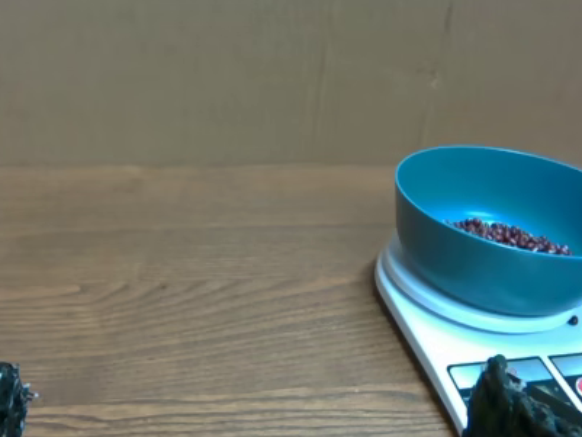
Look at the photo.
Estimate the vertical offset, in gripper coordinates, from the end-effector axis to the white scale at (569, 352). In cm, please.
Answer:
14.2 cm down
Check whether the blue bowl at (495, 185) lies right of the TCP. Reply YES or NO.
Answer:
YES
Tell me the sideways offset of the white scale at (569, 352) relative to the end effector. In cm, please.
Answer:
21.0 cm right
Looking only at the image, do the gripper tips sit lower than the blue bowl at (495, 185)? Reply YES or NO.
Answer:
YES
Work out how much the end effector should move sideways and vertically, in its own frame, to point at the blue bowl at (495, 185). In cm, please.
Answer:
20.9 cm right and 7.8 cm down
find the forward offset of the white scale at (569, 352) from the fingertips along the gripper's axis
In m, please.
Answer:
0.171 m
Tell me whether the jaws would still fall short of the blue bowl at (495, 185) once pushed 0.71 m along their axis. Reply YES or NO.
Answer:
NO
